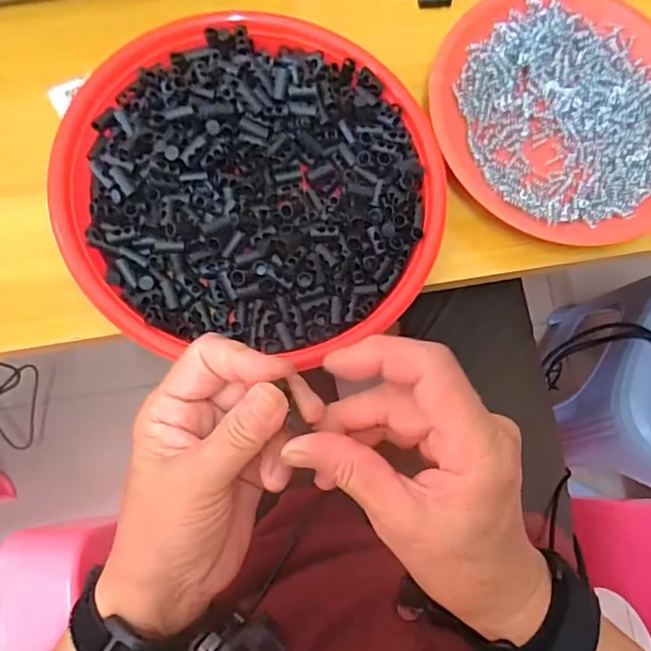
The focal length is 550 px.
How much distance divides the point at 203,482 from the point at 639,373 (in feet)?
1.756

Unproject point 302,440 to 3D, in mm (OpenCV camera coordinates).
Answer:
(-9, 48, 221)

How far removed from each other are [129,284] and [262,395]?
178 mm

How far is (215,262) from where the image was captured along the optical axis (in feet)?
1.202

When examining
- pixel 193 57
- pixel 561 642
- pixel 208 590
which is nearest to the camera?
pixel 561 642

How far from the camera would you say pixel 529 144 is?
41.7 cm

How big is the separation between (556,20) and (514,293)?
20.2 cm

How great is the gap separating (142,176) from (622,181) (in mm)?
325

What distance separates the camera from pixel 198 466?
22.5 cm

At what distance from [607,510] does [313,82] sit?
40.3 cm

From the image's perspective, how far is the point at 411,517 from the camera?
0.699 feet

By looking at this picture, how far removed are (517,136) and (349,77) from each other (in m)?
0.125

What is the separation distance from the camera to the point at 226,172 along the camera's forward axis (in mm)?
383

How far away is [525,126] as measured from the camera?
419 millimetres

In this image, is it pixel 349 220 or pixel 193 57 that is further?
pixel 193 57

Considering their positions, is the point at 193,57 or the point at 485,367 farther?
the point at 485,367

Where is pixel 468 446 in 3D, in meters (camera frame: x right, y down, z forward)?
(0.054, 0.046, 0.200)

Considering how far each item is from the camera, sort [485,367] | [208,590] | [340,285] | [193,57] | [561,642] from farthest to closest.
[485,367] → [193,57] → [340,285] → [208,590] → [561,642]

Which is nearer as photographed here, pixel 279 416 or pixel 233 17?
pixel 279 416

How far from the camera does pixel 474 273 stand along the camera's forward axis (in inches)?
16.09

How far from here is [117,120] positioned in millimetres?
392

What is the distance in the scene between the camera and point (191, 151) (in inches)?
14.78

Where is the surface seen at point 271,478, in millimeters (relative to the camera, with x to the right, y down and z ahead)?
(-23, 66, 231)
